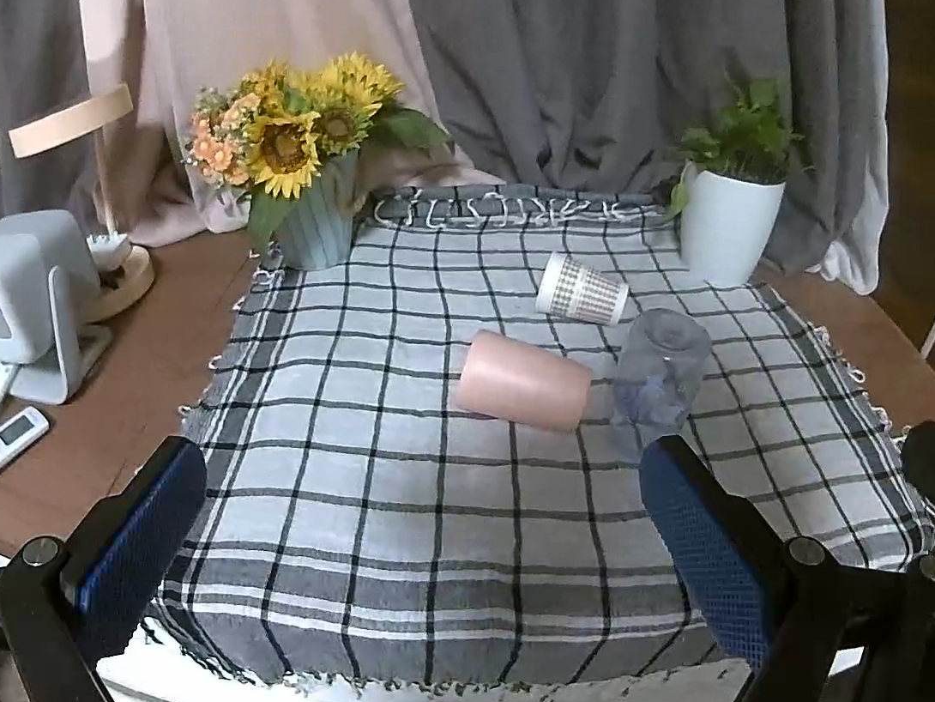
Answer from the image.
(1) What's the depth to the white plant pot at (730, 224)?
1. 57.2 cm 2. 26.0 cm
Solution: 1. 57.2 cm
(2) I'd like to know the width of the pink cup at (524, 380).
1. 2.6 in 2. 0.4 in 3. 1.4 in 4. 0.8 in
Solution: 1. 2.6 in
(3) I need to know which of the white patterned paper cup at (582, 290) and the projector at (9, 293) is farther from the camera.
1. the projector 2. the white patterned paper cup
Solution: 2. the white patterned paper cup
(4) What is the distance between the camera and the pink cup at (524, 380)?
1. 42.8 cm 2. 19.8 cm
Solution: 1. 42.8 cm
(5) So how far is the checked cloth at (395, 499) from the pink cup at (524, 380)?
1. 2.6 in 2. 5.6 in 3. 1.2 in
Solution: 2. 5.6 in
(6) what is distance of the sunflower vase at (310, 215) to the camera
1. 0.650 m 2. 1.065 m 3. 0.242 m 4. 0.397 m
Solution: 1. 0.650 m
